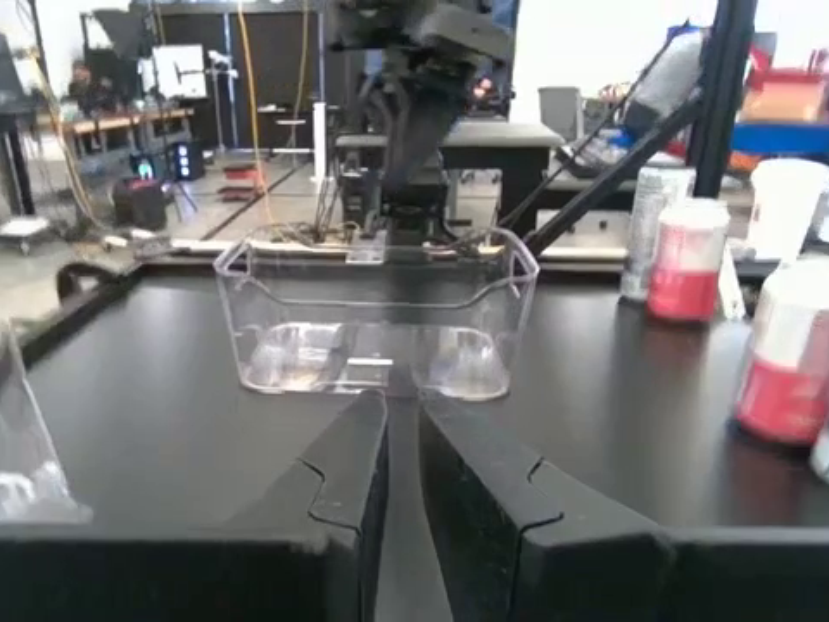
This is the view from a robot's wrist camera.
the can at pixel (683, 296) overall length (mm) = 132
